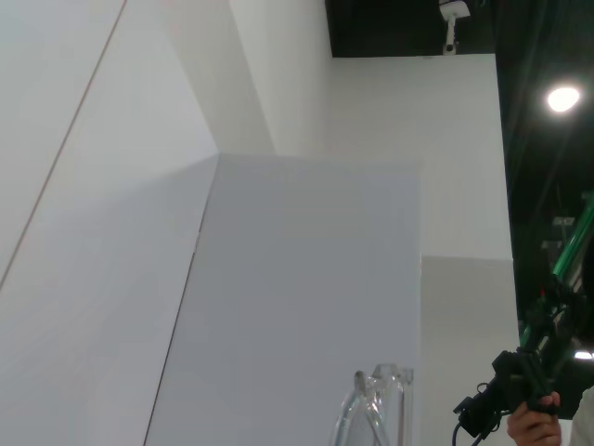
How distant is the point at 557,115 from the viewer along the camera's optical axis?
163.05 inches

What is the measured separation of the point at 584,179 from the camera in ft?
14.963

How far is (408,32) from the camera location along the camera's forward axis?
277.8 cm

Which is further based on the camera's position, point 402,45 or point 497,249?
point 402,45

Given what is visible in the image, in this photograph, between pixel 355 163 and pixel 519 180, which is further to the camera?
pixel 519 180

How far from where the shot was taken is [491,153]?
239.2 centimetres

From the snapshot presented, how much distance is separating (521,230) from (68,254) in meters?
5.274

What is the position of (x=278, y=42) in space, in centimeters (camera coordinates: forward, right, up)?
(170.0, -3.7, 54.9)

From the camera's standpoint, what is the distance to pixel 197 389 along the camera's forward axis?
2.830ft

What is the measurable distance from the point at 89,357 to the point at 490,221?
183.1 cm

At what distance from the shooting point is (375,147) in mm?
2442

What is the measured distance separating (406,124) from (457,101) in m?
0.274

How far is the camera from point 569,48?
370.0 centimetres

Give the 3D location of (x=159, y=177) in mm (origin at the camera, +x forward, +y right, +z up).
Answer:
(869, -202, 73)

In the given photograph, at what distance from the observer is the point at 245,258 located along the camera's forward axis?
3.258 ft

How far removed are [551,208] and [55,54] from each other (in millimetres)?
5017

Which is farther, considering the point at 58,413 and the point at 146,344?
the point at 146,344

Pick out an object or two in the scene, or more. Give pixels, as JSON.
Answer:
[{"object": "glasses", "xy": [373, 409]}]
